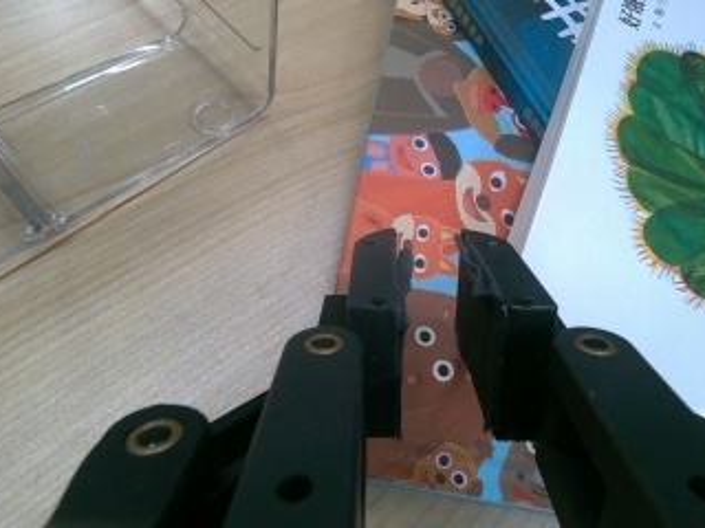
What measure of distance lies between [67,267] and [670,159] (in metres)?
0.173

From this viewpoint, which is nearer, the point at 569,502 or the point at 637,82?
the point at 569,502

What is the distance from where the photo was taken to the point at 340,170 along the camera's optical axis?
0.164 m

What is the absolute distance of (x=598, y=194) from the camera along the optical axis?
12.2 centimetres

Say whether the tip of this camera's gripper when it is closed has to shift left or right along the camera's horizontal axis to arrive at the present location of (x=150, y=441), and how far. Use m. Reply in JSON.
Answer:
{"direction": "left", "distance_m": 0.042}

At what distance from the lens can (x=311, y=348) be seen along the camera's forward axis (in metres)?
0.073

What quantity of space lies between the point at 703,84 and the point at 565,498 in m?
0.148

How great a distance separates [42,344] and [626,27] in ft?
0.658

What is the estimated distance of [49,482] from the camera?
0.118 meters

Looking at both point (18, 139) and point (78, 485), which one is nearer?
point (78, 485)

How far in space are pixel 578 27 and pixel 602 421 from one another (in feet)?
0.544

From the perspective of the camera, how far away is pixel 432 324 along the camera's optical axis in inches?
4.90

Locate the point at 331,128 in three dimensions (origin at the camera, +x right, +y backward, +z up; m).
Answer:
(-0.007, -0.171, 0.048)

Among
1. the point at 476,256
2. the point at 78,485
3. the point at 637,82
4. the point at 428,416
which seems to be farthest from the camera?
the point at 637,82

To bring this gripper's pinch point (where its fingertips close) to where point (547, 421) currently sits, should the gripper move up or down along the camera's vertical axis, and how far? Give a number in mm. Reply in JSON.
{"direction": "down", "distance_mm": 23}

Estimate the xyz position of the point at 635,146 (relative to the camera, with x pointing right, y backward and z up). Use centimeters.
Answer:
(8.0, -13.0, 3.3)

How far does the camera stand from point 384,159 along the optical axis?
5.66 inches

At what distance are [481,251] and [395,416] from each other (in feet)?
0.115

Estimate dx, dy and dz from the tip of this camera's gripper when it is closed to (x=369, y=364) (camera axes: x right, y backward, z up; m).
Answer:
(-0.014, 0.032, -0.015)

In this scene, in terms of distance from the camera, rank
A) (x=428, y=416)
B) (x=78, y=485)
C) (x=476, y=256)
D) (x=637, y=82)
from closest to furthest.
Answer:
(x=78, y=485) < (x=476, y=256) < (x=428, y=416) < (x=637, y=82)

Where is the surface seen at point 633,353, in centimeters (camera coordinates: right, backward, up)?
(4.0, -6.6, -1.3)

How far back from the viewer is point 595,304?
0.312ft

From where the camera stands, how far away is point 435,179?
143 mm

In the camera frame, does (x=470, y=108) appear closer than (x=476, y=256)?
No

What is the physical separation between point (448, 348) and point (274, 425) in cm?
7.3

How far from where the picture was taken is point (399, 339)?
0.277 ft

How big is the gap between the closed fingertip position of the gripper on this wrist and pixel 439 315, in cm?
2.0
